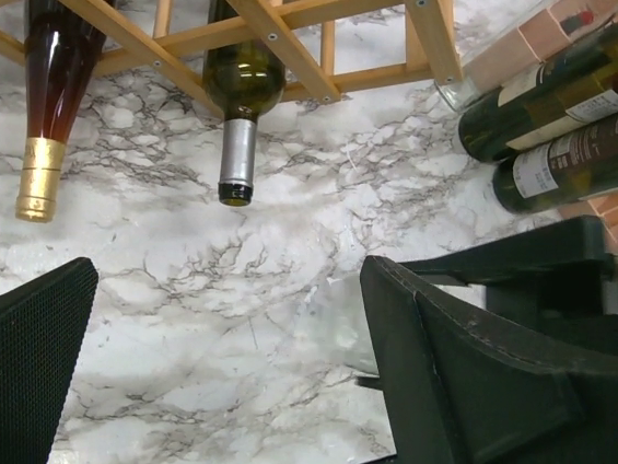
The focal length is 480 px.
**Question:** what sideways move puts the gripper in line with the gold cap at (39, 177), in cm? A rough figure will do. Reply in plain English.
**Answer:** The horizontal offset in the image from the tool tip to the gold cap at (39, 177) is 15 cm to the left.

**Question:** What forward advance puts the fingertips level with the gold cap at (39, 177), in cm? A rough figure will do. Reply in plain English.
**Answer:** The approach-axis offset between the TCP and the gold cap at (39, 177) is 17 cm.

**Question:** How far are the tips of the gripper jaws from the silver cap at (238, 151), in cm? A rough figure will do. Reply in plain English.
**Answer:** Right now, the silver cap at (238, 151) is 25 cm from the gripper tips.

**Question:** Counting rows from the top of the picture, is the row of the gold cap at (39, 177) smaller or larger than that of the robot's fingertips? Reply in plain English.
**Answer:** The row number is smaller for the gold cap at (39, 177).

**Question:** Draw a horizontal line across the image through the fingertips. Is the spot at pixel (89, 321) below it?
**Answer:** Yes.

